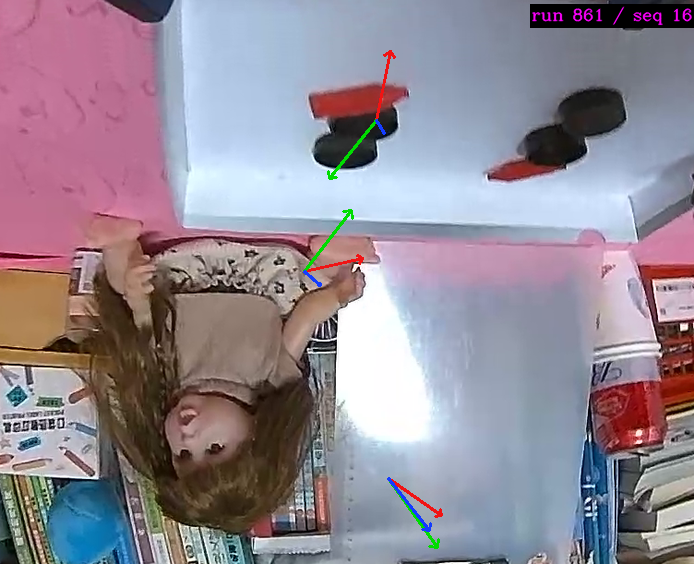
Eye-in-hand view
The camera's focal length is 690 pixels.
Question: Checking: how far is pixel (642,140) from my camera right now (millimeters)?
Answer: 358 mm

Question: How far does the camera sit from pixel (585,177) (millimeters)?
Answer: 404 mm

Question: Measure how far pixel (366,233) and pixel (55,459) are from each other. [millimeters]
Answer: 350 mm

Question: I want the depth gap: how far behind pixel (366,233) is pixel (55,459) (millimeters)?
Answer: 136 mm

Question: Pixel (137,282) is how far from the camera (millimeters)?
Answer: 458 mm

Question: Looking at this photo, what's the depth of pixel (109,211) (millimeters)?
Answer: 462 mm

